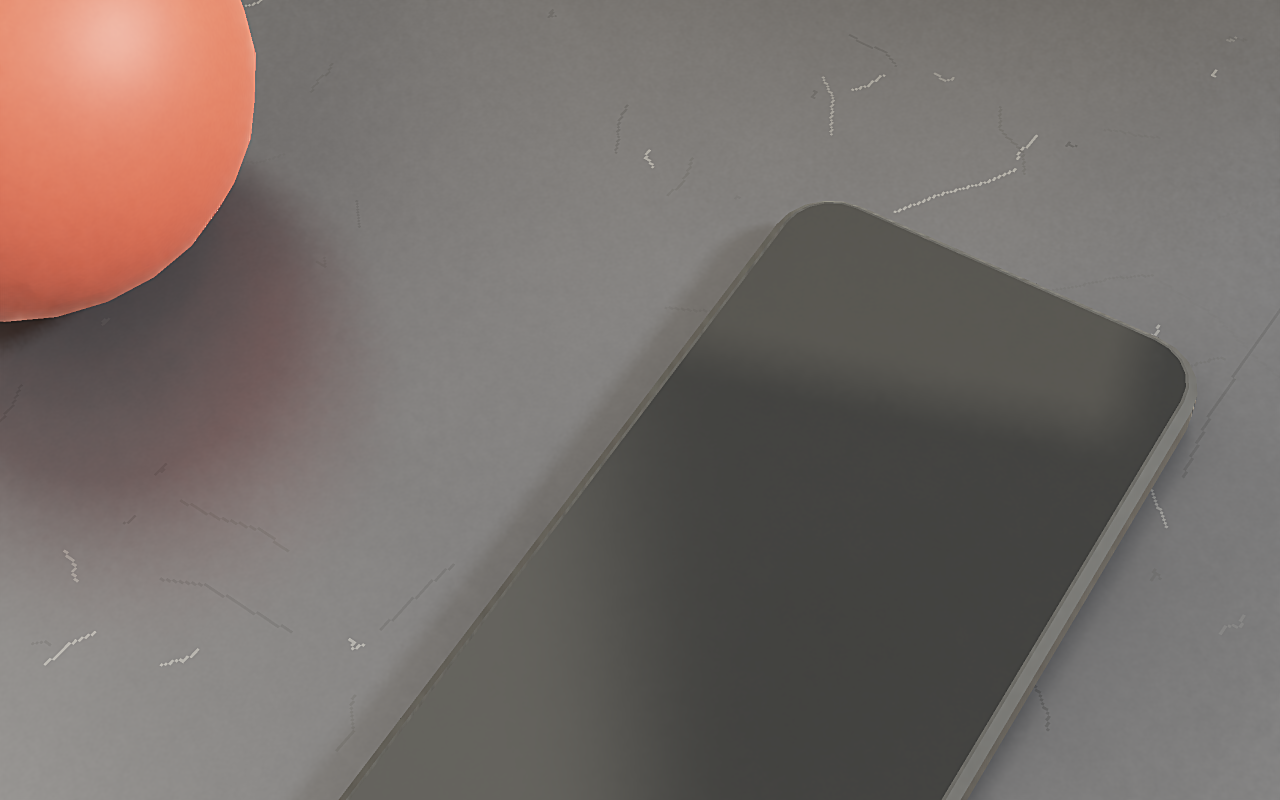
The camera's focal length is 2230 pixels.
* **pixel 1035,316 observed depth:** 353 millimeters.
* **pixel 985,668 depth (from camera):** 317 millimeters.
* **pixel 799,254 observed depth:** 362 millimeters.
* **pixel 178,233 z-depth:** 348 millimeters.
* **point-to-point distance pixel 74,117–pixel 1035,316:** 150 millimeters.
* **pixel 1017,505 z-depth:** 333 millimeters.
* **pixel 158,35 observed depth:** 330 millimeters.
* **distance from camera to pixel 74,117:** 323 millimeters.
